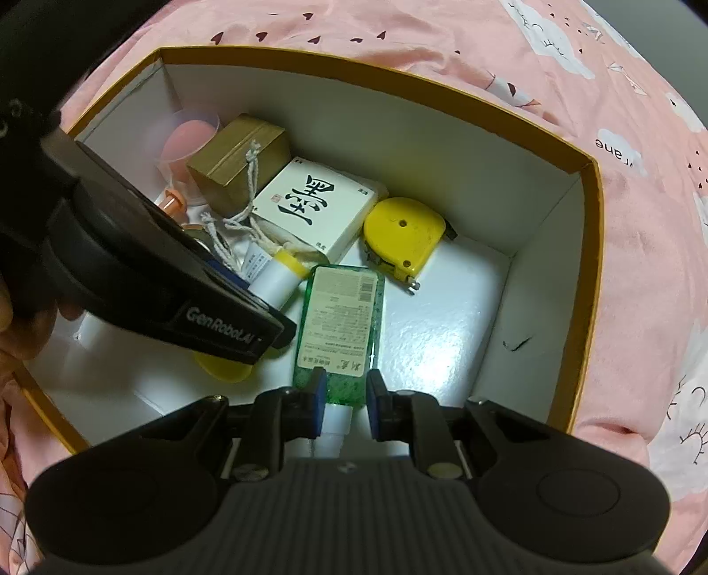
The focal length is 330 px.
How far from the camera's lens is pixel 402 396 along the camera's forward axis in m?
0.100

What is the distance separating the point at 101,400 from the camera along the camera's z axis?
159mm

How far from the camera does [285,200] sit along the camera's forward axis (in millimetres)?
211

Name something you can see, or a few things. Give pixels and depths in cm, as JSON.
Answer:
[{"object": "white cap", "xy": [337, 431], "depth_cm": 18.3}, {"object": "flat green bottle", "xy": [340, 309], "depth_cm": 18.8}]

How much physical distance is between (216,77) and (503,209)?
212 mm

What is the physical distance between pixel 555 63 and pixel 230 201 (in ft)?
1.672

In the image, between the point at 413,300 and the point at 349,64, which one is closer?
the point at 349,64

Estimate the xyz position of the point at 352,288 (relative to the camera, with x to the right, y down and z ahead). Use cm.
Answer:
(0.2, -0.5, 19.2)

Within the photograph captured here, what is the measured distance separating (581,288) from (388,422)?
0.308 feet

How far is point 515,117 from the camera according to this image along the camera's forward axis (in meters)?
0.130

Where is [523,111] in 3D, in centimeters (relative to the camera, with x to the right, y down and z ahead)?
(14.7, -15.7, 22.1)

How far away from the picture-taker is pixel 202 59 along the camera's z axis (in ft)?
0.540

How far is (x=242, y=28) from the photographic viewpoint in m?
0.230

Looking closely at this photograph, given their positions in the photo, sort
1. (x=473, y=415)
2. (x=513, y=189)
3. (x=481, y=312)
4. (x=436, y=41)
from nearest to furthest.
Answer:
1. (x=473, y=415)
2. (x=513, y=189)
3. (x=481, y=312)
4. (x=436, y=41)

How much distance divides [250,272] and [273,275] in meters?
0.025

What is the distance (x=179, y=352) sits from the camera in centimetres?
20.4

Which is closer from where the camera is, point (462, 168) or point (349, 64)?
point (349, 64)

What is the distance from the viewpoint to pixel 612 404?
13.5 cm
